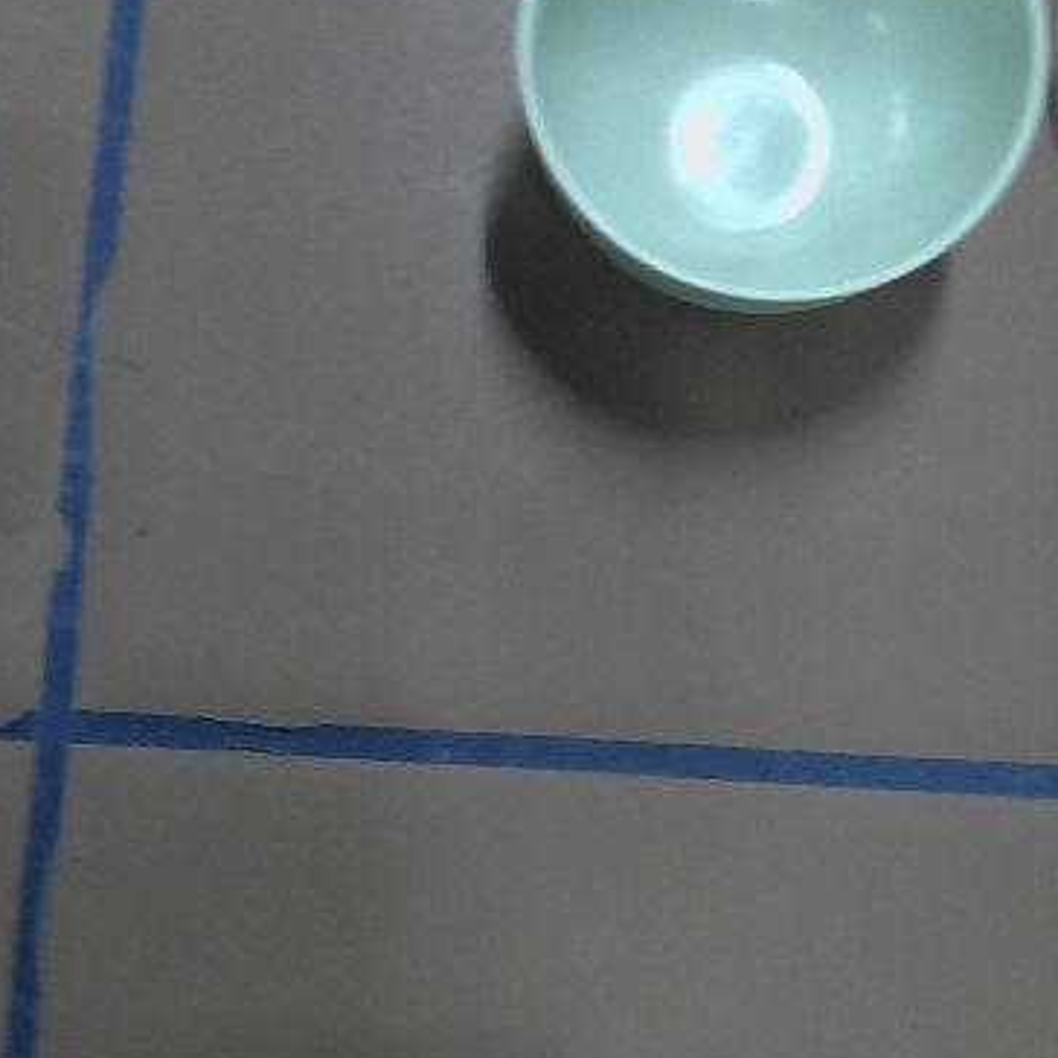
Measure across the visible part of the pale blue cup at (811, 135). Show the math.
Actual size ~ 12.7 cm
Endpoints: (533, 135), (1033, 135)
Size in the image = 1033 - 533 = 500 px
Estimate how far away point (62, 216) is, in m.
0.401
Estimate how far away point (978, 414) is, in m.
0.394
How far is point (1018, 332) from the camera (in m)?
0.395
